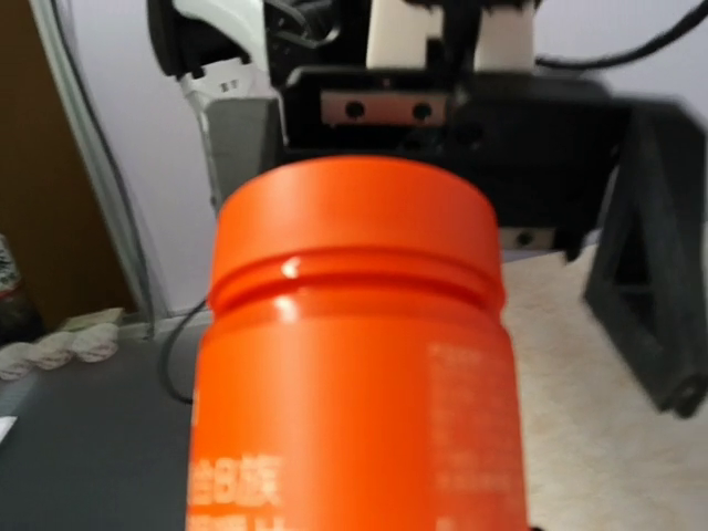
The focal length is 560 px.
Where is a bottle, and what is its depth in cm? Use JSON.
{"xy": [357, 403], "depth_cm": 6.6}
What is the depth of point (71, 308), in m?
0.94
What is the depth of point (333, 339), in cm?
6.9
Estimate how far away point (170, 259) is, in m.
0.81
